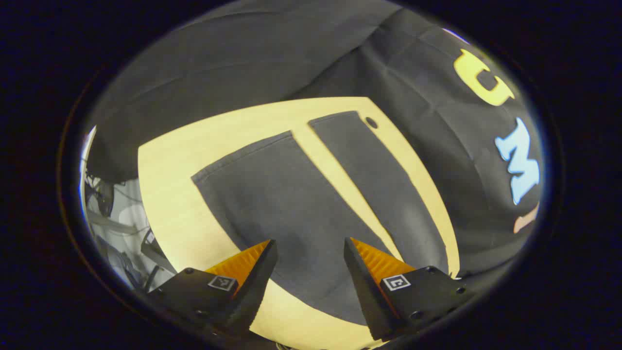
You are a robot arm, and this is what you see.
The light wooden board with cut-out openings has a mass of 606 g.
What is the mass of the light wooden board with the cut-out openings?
The wooden board has a mass of 606 g.
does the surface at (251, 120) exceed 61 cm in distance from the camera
No
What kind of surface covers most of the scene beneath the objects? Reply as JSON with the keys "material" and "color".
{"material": "cloth", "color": "black"}
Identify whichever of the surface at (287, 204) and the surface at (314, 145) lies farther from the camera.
The surface at (314, 145)
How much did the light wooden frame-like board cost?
The photo doesn't show what the board cost, so I can't tell.
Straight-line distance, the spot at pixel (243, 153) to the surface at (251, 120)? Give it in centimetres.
10.6 cm
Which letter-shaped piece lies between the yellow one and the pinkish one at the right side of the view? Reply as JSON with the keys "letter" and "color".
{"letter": "M", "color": "light blue"}
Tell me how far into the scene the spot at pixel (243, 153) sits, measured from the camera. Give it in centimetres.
25.7 cm
